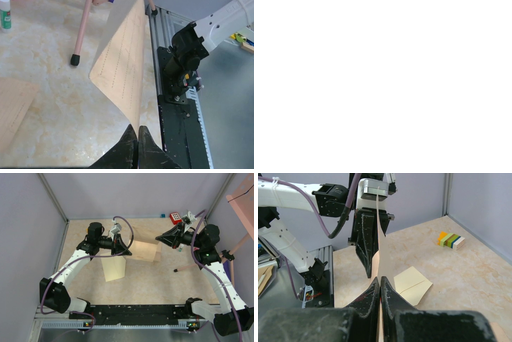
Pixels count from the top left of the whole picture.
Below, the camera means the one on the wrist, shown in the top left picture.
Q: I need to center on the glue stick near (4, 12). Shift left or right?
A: Looks like left.
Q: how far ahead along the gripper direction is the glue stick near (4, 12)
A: Something like 33.5 centimetres.
